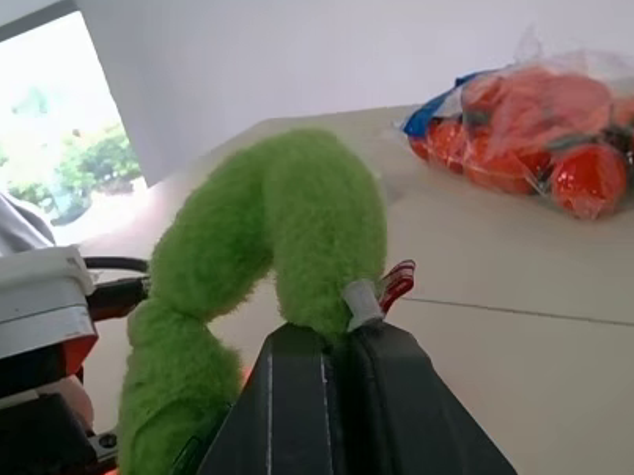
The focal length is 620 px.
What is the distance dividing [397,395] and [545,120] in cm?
42.6

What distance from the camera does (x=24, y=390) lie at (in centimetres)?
18.2

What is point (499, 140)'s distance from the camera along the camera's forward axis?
468 millimetres

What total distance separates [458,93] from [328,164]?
0.479 meters

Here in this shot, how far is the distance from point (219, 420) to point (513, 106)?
44.5 cm

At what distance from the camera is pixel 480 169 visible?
478mm

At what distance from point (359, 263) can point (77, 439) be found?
0.131 m

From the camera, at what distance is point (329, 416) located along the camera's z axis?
6.7cm

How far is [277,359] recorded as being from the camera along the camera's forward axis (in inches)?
3.14

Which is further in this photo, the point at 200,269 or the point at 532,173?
the point at 532,173

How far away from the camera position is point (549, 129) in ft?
1.464

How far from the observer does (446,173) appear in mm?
534

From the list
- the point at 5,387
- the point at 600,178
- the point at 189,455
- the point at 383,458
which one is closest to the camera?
the point at 383,458

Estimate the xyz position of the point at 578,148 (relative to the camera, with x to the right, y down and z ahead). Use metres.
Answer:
(0.166, -0.056, 0.413)

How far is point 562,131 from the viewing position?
0.438m

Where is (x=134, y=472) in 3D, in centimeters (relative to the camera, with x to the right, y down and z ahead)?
(-2.9, 3.7, 9.5)

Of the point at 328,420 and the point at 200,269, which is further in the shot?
the point at 200,269

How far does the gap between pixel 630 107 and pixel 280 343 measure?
42.4 centimetres

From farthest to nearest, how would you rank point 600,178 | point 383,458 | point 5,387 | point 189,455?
point 600,178 → point 5,387 → point 189,455 → point 383,458

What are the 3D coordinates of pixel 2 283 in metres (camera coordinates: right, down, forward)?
(-0.089, 0.013, 0.170)

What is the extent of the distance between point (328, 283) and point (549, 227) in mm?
338

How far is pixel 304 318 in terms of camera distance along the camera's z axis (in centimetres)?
9.1

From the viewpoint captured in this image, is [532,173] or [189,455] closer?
[189,455]
